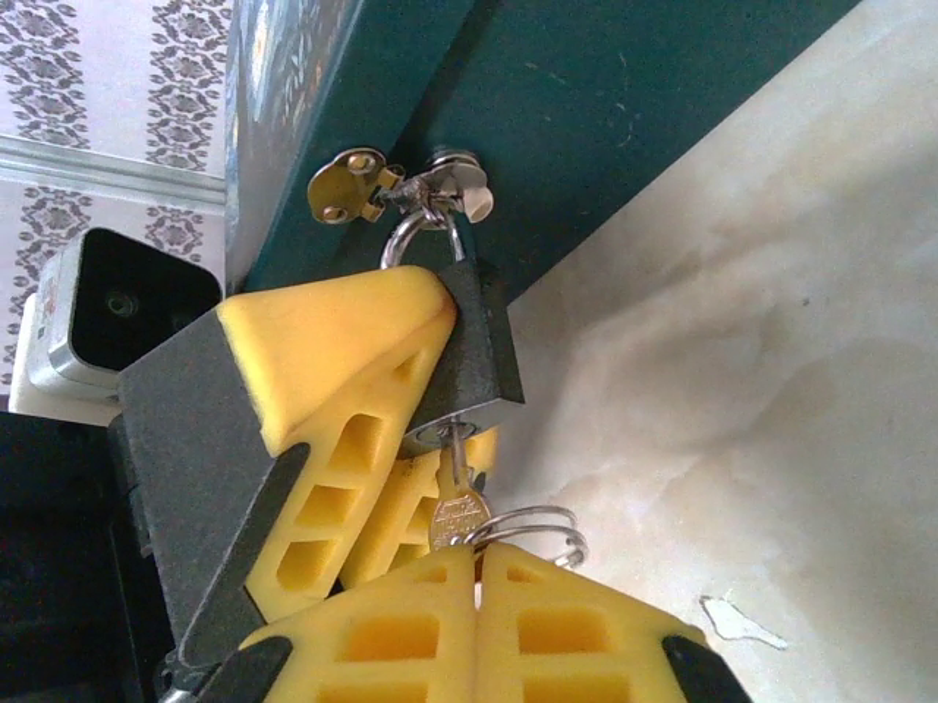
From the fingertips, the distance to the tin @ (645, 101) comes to 8.9 centimetres.
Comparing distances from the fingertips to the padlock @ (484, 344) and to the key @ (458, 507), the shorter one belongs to the key.
